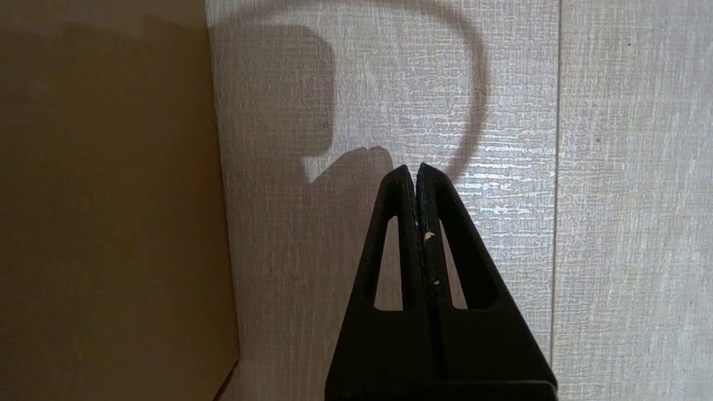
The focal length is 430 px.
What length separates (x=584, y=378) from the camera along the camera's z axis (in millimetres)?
204

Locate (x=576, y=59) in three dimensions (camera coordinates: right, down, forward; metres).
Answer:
(0.097, -0.062, 0.181)

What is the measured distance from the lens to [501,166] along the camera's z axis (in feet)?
0.615

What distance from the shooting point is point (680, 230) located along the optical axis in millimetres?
190

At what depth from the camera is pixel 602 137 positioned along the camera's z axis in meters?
0.186

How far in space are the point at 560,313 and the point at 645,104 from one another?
0.104m

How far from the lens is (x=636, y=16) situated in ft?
0.582

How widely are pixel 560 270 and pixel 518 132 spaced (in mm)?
68

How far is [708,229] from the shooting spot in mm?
190

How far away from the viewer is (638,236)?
0.192 meters

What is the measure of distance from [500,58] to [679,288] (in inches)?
5.50

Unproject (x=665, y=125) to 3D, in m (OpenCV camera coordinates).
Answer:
(0.140, -0.034, 0.183)

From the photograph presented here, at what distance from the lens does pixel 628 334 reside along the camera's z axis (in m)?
0.200

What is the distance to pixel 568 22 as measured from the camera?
7.05 inches

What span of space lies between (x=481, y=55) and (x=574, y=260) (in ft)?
0.343

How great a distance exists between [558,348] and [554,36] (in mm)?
146

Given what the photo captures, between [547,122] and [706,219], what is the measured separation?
0.090 meters

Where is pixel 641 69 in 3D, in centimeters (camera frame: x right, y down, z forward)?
(12.7, -5.8, 18.0)
